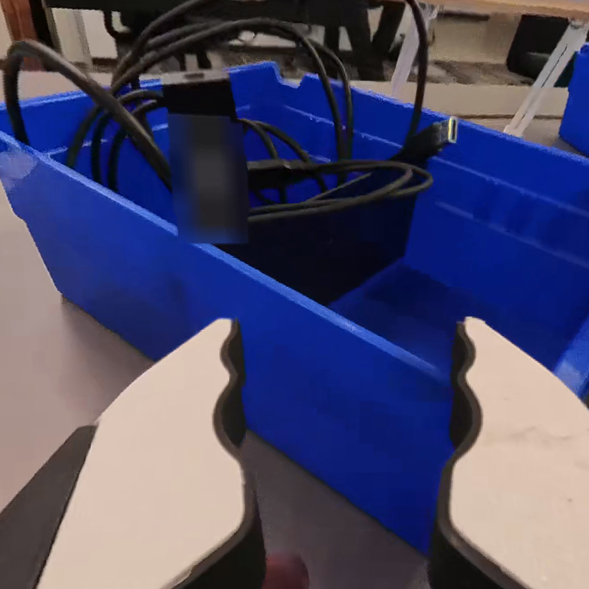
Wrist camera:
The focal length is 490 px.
What's the 3D distance the surface at 37,303 to the blue bin at pixel 117,247?
Around 12.6 centimeters.
Compute the depth of the blue bin at pixel 117,247 in camera coordinates.
Around 22.2 centimeters.
Depth estimate for the black hub at pixel 200,93, please.
The camera is 24.6 centimeters from the black hub at pixel 200,93.
The surface at 352,292 — depth?
Maybe 32.0 centimeters.
What's the straight distance from the surface at 352,292 over to the black hub at pixel 200,93?
About 14.0 centimeters.
What's the range from the camera to the surface at 393,144?
Maybe 33.9 centimeters.
